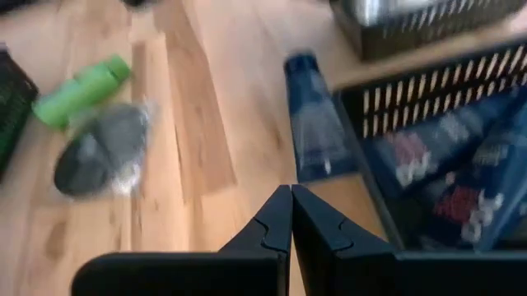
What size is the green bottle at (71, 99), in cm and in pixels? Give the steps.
Physical span ~ 9.7 cm
Opposite edges: (41, 120), (125, 63)
Apparent span = sqrt((125 - 41)**2 + (120 - 63)**2) = 102 px
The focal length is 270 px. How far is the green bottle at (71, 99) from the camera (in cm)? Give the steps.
Depth = focal length * physical span / apparent span = 270 * 9.7 / 102 = 25.7 cm
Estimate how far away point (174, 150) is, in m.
0.23
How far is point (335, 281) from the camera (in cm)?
5.7
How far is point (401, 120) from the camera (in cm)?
18.0
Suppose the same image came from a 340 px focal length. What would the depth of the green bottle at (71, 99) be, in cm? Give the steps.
Depth = focal length * physical span / apparent span = 340 * 9.7 / 102 = 32.3 cm
